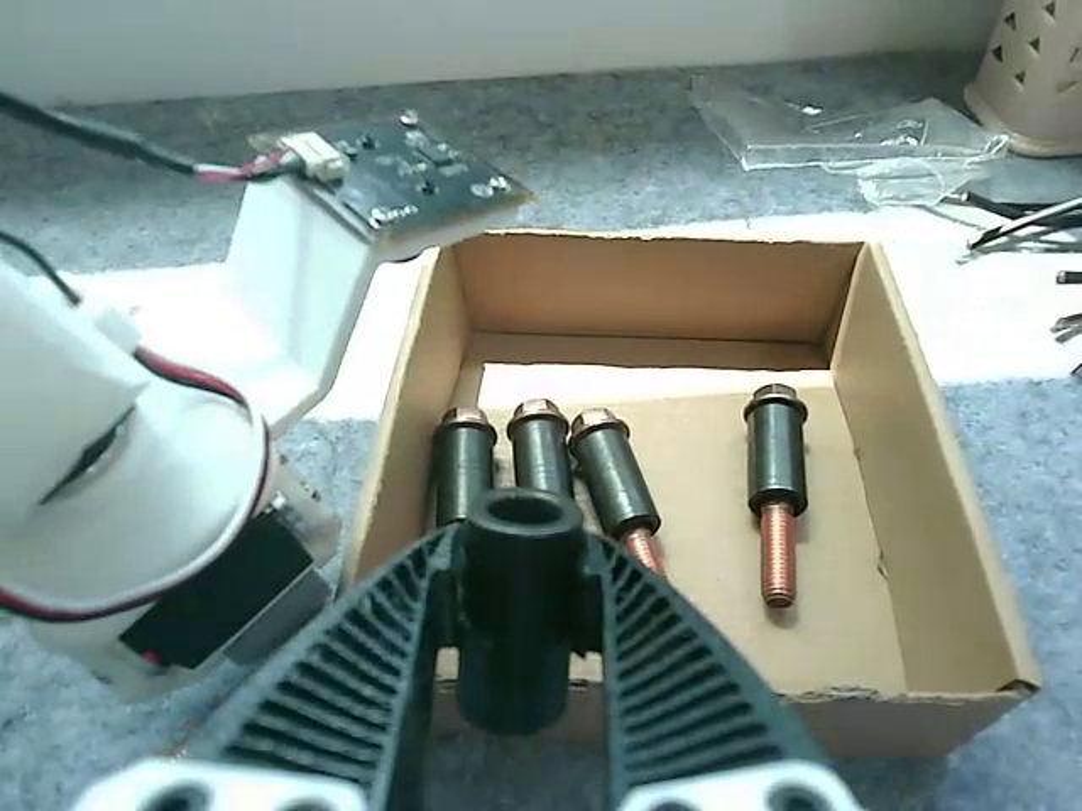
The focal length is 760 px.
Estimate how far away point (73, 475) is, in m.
0.12
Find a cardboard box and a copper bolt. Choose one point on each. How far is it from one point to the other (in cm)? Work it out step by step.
Cardboard box: pixel (900, 654), depth: about 21.6 cm
Copper bolt: pixel (775, 519), depth: about 23.0 cm
Gap in the image plane: about 4.7 cm
Depth gap = 23.0 - 21.6 = 1.4 cm
Total distance = sqrt(gap in the image plane^2 + depth gap^2) = sqrt(4.7^2 + 1.4^2) = 4.9 cm
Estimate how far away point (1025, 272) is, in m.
0.32
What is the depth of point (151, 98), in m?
0.42
